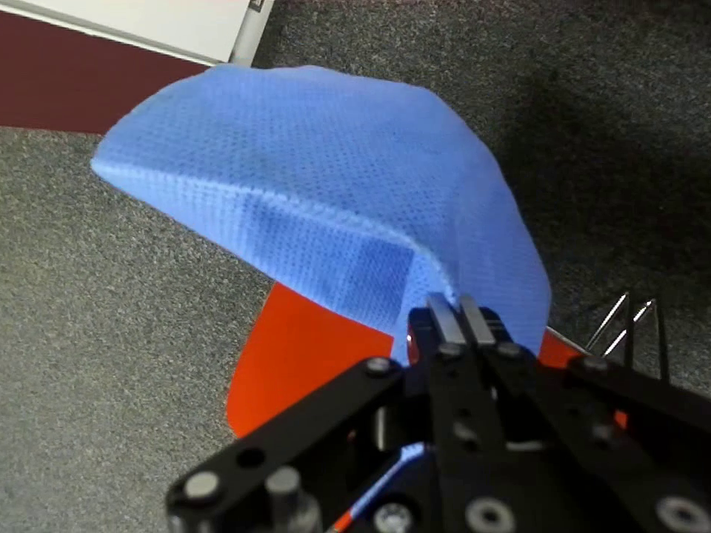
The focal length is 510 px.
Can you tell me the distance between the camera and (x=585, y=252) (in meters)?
0.960

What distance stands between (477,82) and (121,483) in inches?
65.66

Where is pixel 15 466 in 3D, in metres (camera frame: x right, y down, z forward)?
(-1.342, 0.790, 1.995)

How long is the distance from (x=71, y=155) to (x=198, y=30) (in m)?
0.822

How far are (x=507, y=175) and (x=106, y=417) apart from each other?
1491 millimetres

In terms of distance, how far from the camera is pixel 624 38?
0.878 metres

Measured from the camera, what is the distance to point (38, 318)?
5.791 feet

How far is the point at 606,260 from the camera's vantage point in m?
0.947

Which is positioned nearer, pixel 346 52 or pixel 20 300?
pixel 346 52

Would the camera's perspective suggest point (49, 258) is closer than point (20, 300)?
Yes

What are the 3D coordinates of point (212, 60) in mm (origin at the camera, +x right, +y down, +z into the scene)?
(-298, -430, 1053)

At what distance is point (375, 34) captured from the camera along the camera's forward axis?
1071mm

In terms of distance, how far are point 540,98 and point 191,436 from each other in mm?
1307

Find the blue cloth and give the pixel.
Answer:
(328, 140)

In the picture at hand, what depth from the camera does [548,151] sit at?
0.959 meters

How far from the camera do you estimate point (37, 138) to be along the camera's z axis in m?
1.615

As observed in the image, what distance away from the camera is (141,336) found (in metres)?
1.549

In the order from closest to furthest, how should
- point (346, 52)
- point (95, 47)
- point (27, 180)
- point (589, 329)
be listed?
1. point (95, 47)
2. point (589, 329)
3. point (346, 52)
4. point (27, 180)
